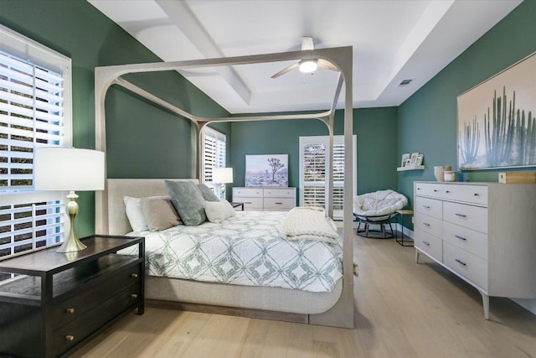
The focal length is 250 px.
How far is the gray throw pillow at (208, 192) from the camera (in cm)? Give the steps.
Endpoints: (200, 183), (213, 201)
Real size ~ 28.8 cm
Apparent size = sqrt((213 - 200)**2 + (201 - 183)**2) = 22 px
Depth = focal length * real size / apparent size = 250 * 28.8 / 22 = 327.3 cm
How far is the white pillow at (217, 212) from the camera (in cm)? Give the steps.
Endpoints: (204, 210), (235, 211)
Real size ~ 33.6 cm
Apparent size = sqrt((235 - 204)**2 + (211 - 210)**2) = 31 px
Depth = focal length * real size / apparent size = 250 * 33.6 / 31 = 271.0 cm
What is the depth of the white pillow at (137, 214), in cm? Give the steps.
Endpoints: (130, 196), (139, 232)
Real size ~ 33.4 cm
Apparent size = sqrt((139 - 130)**2 + (232 - 196)**2) = 37 px
Depth = focal length * real size / apparent size = 250 * 33.4 / 37 = 225.7 cm
